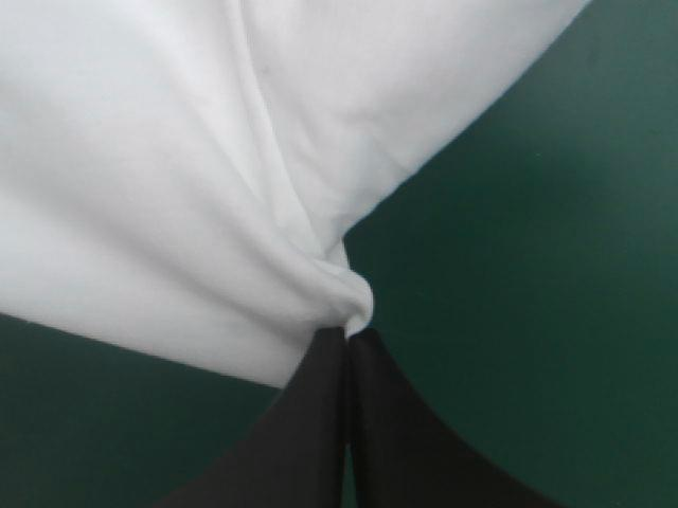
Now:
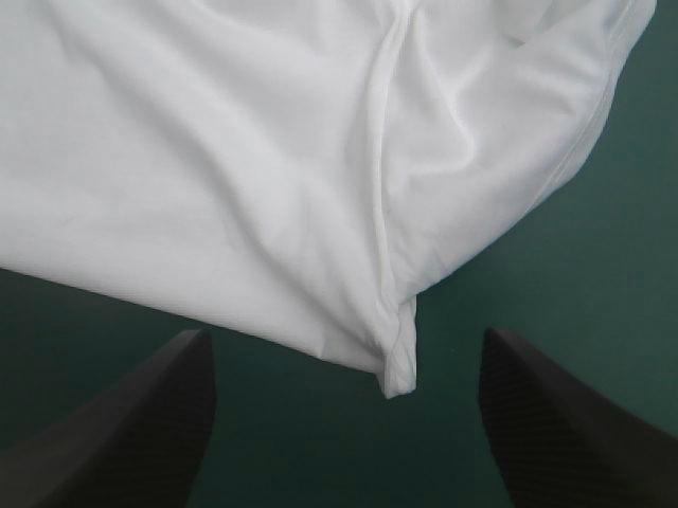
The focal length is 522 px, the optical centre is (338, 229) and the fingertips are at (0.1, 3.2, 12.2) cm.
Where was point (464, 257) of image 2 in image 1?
[441, 140]
